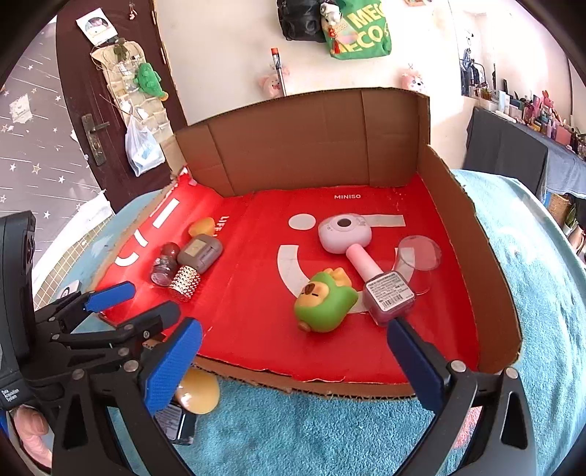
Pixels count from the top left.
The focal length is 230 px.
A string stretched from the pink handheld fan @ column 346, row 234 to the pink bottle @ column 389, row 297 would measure 7.5cm.
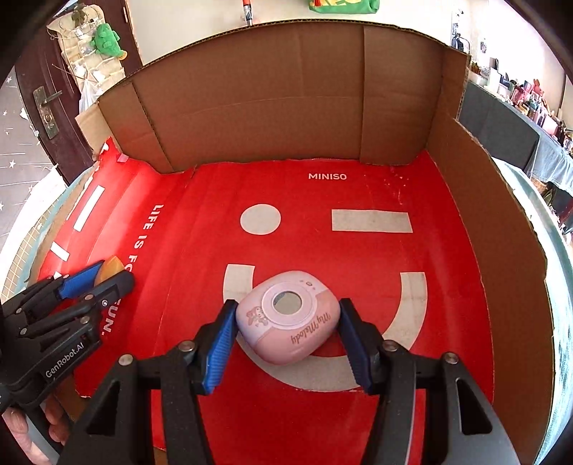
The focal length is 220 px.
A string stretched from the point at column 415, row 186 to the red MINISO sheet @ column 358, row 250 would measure 9.1cm.
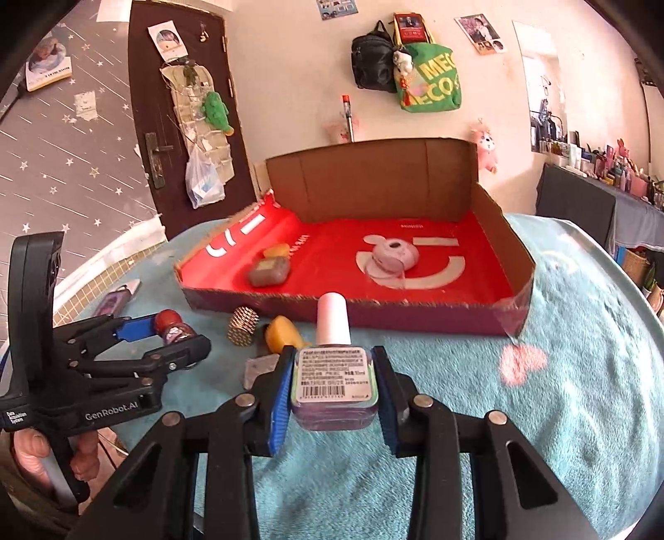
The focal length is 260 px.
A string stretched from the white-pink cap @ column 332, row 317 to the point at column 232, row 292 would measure 13.9cm.
